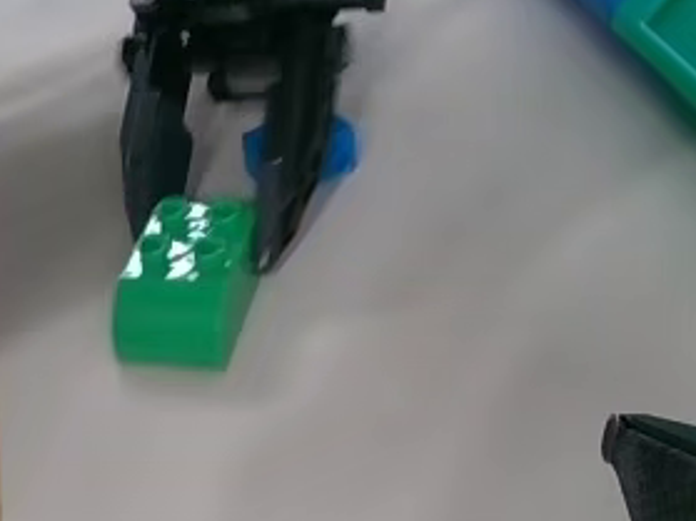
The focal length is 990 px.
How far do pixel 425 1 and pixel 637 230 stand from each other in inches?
6.13

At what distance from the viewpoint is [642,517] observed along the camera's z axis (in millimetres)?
100

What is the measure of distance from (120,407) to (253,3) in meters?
0.129

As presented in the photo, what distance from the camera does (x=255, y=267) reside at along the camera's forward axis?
0.280 m

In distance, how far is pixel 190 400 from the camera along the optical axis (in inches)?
10.03

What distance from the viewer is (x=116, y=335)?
0.860 ft

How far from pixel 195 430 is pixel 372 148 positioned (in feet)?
0.412

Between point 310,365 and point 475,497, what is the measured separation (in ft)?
0.194

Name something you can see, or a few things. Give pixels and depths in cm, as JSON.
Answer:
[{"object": "small blue block", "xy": [345, 148], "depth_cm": 31.5}]

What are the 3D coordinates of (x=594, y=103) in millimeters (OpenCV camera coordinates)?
(79, -50, 340)

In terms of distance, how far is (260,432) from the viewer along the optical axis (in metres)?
0.245

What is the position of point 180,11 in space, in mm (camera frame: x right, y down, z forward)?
(-52, -77, 310)

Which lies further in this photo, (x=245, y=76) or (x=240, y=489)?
(x=245, y=76)

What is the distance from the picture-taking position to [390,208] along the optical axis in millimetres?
309

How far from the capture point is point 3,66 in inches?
15.60

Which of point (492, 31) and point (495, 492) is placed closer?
point (495, 492)

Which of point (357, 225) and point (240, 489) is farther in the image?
point (357, 225)

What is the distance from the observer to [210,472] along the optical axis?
0.237 metres
